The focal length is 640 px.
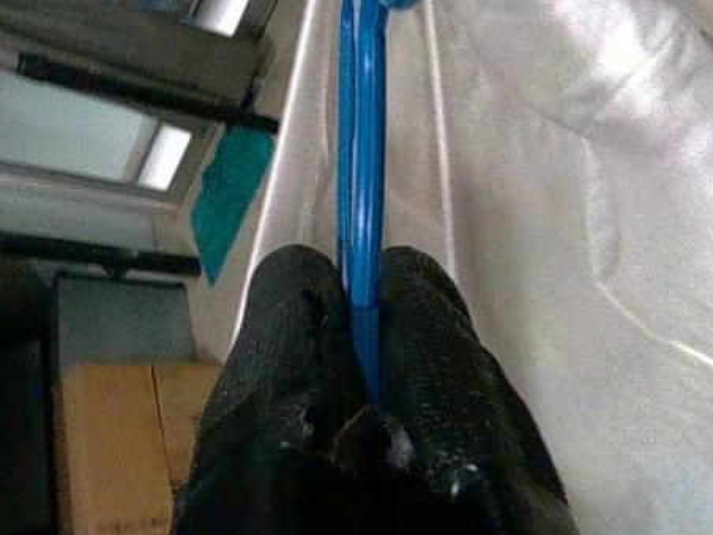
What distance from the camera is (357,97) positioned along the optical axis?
86mm

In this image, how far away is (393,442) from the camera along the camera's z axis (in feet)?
0.220

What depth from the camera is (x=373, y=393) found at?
74 mm

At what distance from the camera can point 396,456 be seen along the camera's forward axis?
0.218 ft

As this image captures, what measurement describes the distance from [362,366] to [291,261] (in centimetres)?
2.3

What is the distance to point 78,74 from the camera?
69.1cm

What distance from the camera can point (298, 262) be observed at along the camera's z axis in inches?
3.64

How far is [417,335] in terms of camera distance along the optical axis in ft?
0.241

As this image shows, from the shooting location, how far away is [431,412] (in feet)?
0.209

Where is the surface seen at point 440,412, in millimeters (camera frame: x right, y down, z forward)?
(8, 14, 63)

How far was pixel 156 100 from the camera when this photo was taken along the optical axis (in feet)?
2.393

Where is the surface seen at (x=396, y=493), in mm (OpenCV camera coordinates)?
(4, 23, 67)

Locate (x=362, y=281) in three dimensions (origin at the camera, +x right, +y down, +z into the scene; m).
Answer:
(0.000, 0.002, 0.081)
